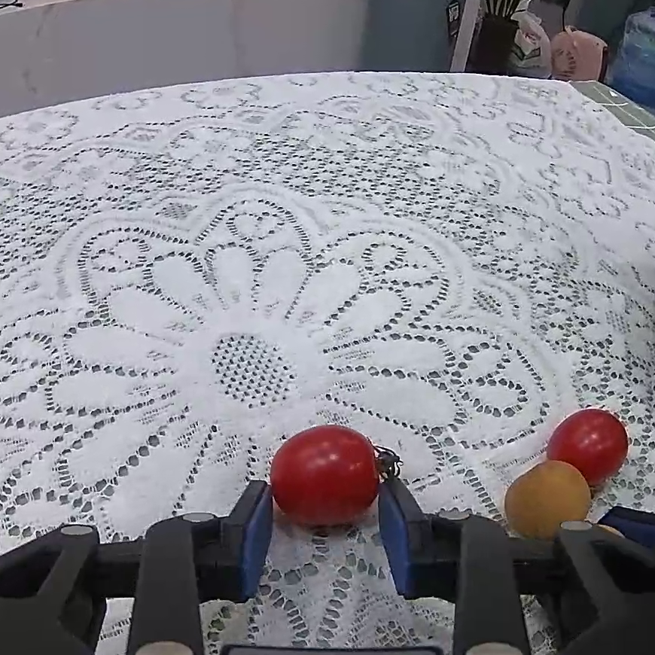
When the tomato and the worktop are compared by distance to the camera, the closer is the tomato.
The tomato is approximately 1.2 inches in width.
